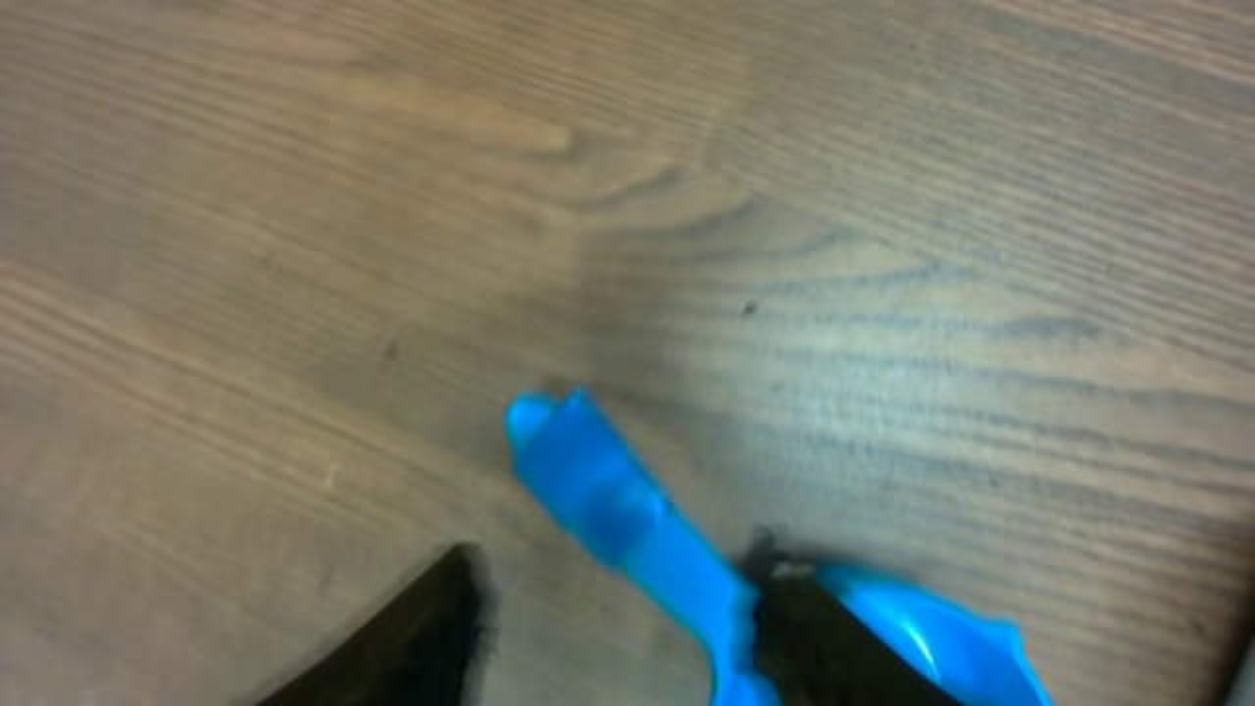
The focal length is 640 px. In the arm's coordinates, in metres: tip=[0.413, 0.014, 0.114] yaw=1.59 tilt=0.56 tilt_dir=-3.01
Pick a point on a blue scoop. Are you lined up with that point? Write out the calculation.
Blue scoop: at (581, 471)
Spot straight below the gripper: (649, 491)
Gap right in the picture ~ -0.023 m
Gap up in the picture ~ 0.006 m
Picture right, in the arm's axes = (cos(yaw), sin(yaw)) = (cos(1.59), sin(1.59)) = (-0.019, 1.000)
Picture up, in the arm's axes = (-sin(yaw), cos(yaw)) = (-1.000, -0.019)
Move = gap right * picture right + gap up * picture up = -0.023 * (-0.019, 1.000) + 0.006 * (-1.000, -0.019) = (-0.006, -0.023) m
New position = tip + move = (0.413, 0.014) + (-0.006, -0.023) = (0.407, -0.009) m
Distance to move = sqrt((-0.006)**2 + (-0.023)**2) = 0.024 m
Lined up (within 0.02 m)? 0.024 >= 0.02, so no
